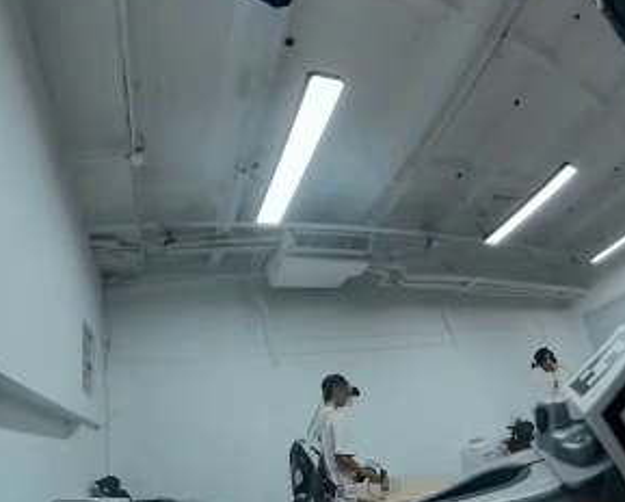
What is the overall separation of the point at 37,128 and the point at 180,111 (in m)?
1.053

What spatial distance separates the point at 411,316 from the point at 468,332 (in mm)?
1047

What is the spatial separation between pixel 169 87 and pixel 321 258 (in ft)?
7.226

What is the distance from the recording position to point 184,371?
289.3 cm

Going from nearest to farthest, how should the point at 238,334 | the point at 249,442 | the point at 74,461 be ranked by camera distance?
the point at 74,461 < the point at 249,442 < the point at 238,334

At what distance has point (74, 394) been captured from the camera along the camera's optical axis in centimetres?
149.3

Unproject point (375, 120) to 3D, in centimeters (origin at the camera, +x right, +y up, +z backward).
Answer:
(54.9, 107.4, -293.9)

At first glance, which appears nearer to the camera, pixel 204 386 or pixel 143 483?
pixel 143 483

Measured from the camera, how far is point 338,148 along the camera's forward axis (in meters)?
3.054

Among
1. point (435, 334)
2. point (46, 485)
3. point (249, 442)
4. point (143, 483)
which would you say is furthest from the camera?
point (435, 334)

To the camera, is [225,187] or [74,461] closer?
[74,461]

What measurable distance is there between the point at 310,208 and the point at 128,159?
194.0cm

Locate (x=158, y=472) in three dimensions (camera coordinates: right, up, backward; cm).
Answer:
(-122.8, -195.3, -221.7)

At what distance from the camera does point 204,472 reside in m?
2.407

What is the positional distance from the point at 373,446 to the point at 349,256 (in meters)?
2.070

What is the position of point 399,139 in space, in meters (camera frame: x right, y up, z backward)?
(0.789, 0.985, -3.182)

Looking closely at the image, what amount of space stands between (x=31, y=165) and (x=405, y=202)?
3493 millimetres

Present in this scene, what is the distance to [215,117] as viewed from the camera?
7.984 ft

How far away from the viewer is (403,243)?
440.1cm

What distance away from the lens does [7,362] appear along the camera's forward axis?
0.740m

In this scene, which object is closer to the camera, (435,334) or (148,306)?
(148,306)

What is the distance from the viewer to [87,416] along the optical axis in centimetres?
170.1

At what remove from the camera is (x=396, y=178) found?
3.573 meters
